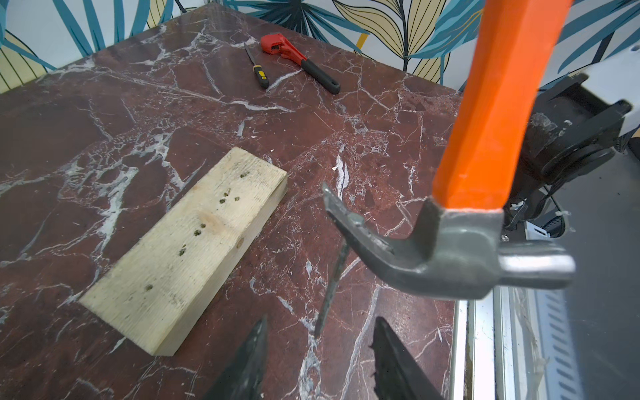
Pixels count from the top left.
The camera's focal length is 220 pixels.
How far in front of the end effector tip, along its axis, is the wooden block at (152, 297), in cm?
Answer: 7.3cm
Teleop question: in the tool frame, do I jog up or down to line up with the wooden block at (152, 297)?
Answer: Down
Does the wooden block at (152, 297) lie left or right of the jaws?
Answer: Left
